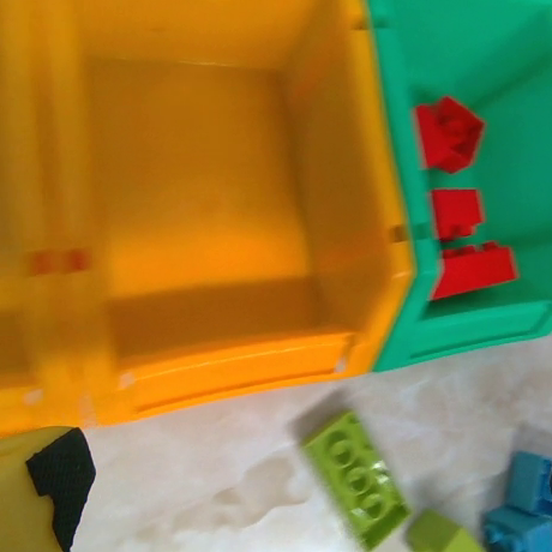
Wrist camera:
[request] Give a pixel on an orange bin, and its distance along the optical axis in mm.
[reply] <228, 364>, 187 mm
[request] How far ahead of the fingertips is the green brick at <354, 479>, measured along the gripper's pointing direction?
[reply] 100 mm
